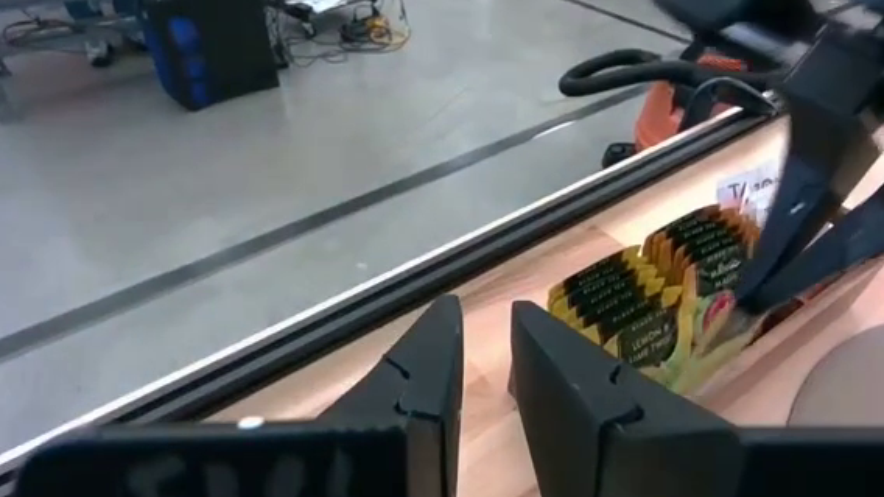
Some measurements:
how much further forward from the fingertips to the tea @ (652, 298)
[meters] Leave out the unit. 0.13
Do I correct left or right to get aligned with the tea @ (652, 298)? right
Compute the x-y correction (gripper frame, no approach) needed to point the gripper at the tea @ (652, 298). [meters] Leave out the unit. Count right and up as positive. [0.09, -0.06]
